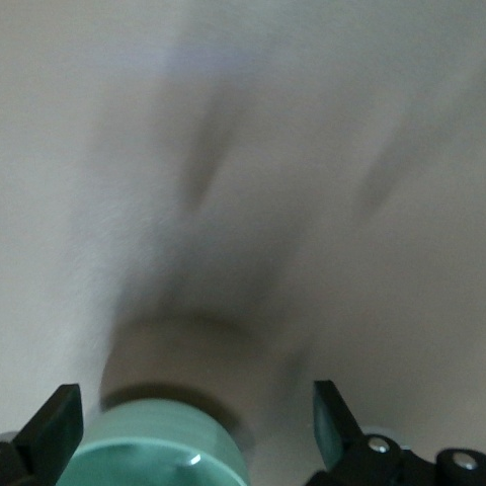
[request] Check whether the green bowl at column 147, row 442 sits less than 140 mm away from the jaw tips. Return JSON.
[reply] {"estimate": true}
